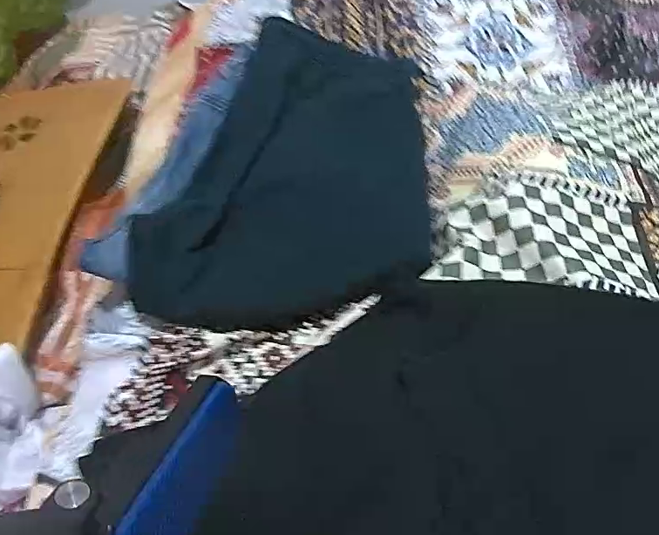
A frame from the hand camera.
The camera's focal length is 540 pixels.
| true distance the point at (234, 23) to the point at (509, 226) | 48cm |
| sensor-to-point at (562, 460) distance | 21cm |
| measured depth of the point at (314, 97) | 52cm |
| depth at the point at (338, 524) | 22cm |
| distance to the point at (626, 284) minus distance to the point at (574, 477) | 12cm |
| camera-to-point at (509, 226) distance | 36cm |
